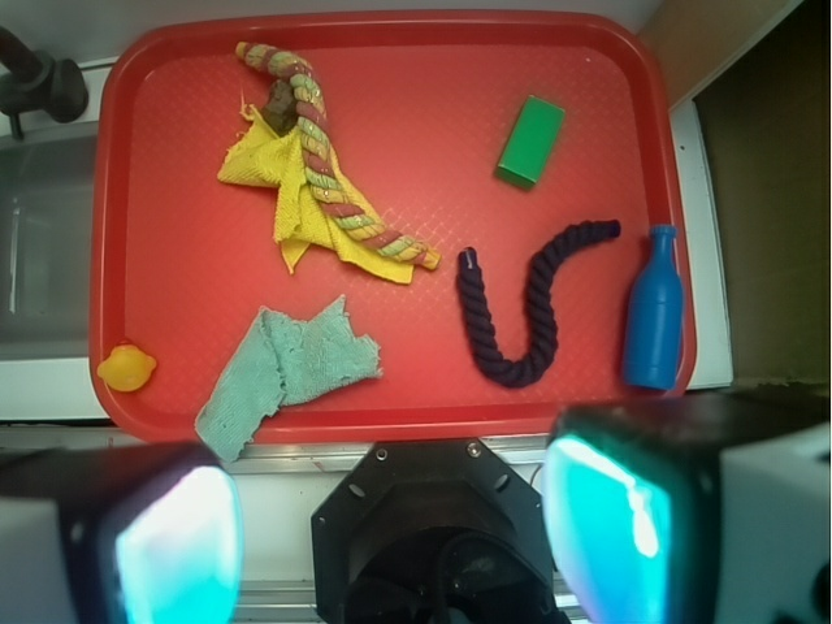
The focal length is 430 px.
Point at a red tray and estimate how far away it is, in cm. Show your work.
Position in the image: (425, 90)
Edge pixels: (94, 235), (681, 216)
Span in pixels = √((681 − 94)² + (235 − 216)²) = 587 px
Physical span ≈ 42.7 cm
Distance from the camera = focal length × physical span / span in pixels = 430 × 42.7 / 587 = 31.3 cm
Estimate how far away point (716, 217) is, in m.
0.325
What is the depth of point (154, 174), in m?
0.318
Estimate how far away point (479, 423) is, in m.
0.290
